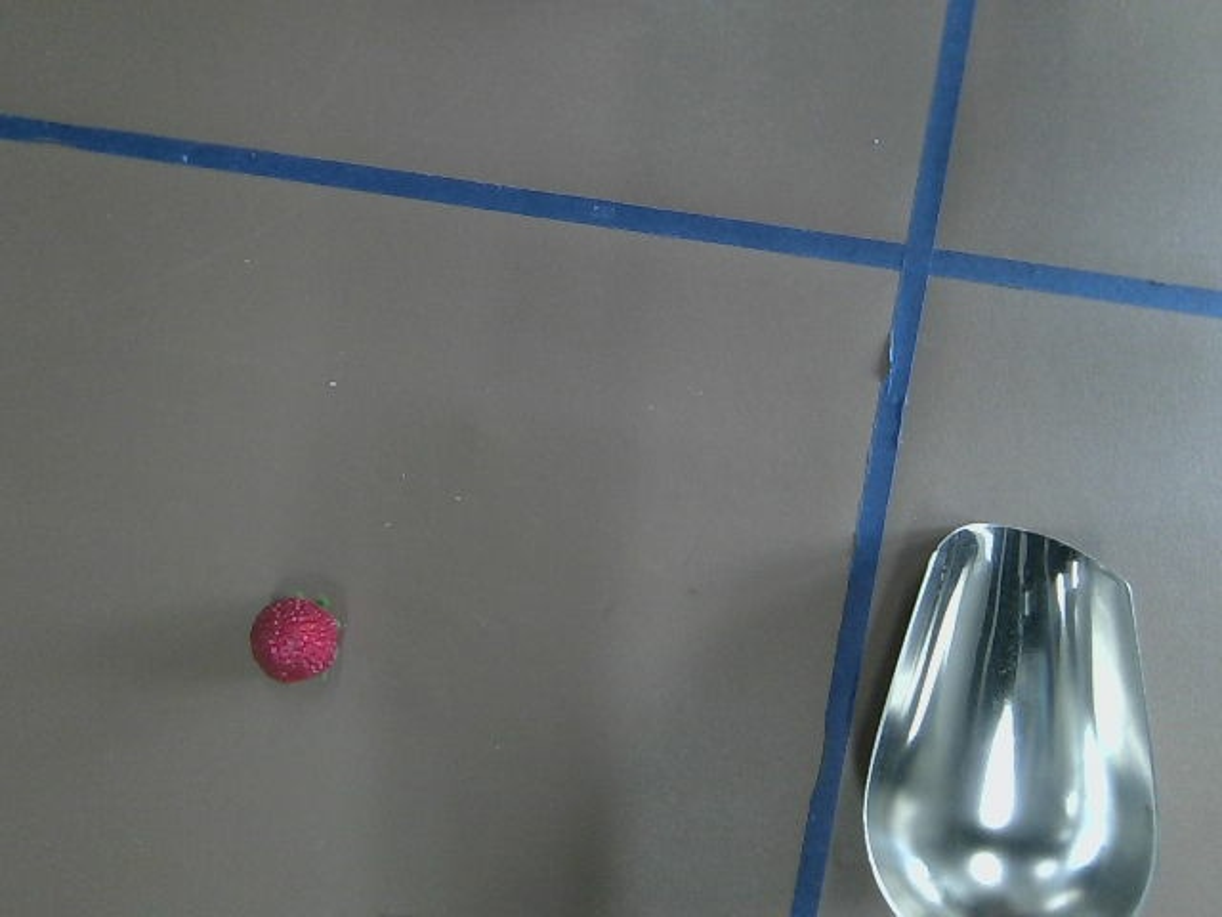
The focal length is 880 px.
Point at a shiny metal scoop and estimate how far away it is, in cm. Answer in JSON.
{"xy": [1012, 768], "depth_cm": 31.8}
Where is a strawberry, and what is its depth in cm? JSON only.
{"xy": [294, 635], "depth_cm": 32.5}
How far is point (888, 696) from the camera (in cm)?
32.2
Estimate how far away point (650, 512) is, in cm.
33.9
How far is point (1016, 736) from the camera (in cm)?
31.9
